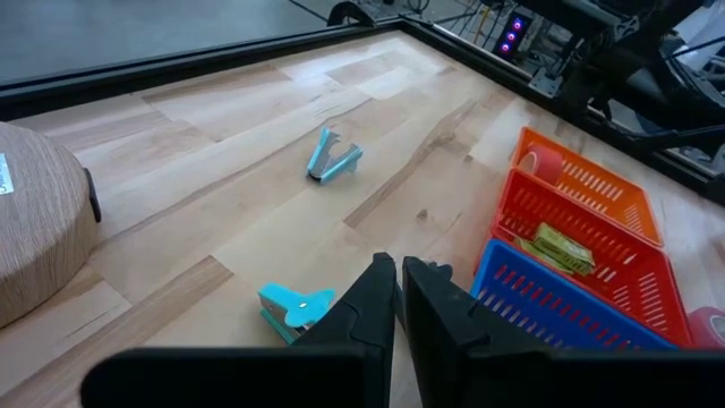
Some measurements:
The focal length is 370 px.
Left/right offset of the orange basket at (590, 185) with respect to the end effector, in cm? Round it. My estimate is 27 centimetres to the right.
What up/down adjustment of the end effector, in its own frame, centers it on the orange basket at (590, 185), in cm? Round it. It's 7 centimetres down in the gripper's frame.
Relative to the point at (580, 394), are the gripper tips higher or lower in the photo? The gripper tips are higher in the photo.
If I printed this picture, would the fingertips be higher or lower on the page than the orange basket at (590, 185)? The fingertips are lower in the picture.
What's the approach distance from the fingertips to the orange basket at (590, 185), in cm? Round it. It's 34 centimetres.
